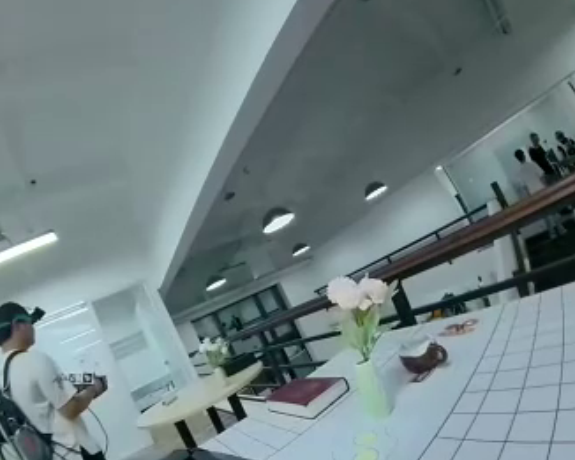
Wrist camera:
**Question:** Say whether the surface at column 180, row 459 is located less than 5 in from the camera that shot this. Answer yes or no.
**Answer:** Yes

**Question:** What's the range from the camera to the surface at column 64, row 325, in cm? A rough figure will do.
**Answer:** Around 269 cm

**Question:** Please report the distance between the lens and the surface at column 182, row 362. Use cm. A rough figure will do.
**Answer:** Around 330 cm

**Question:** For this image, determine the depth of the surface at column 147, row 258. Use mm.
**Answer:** Around 3777 mm

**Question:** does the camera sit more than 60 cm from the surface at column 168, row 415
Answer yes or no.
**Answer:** Yes

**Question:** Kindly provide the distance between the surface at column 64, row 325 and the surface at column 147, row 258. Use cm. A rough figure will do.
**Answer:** Around 165 cm

